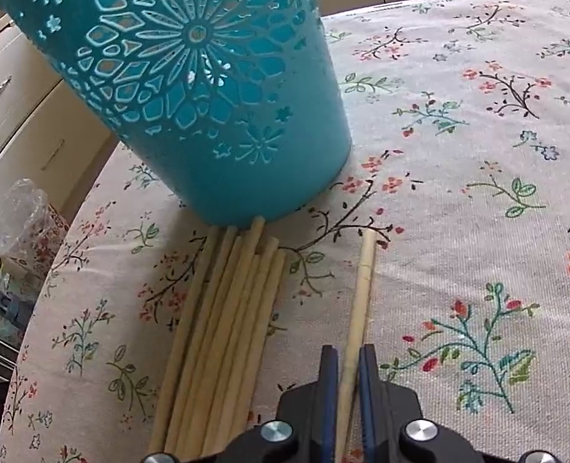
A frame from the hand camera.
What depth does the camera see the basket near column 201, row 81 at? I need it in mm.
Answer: The basket near column 201, row 81 has a depth from the camera of 124 millimetres.
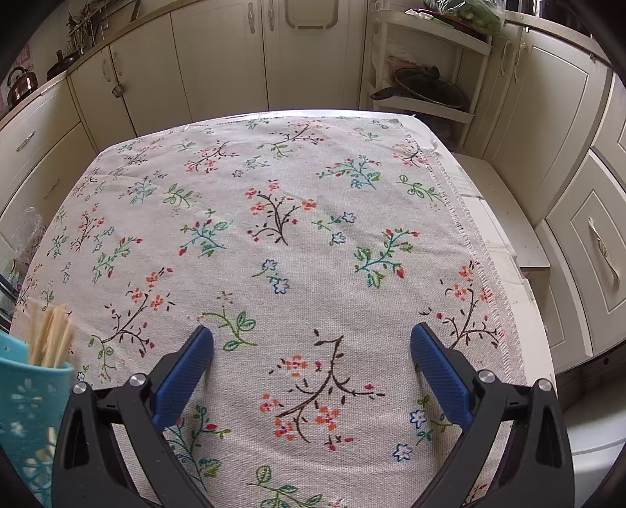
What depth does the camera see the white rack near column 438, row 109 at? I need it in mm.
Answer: The white rack near column 438, row 109 has a depth from the camera of 579 millimetres.
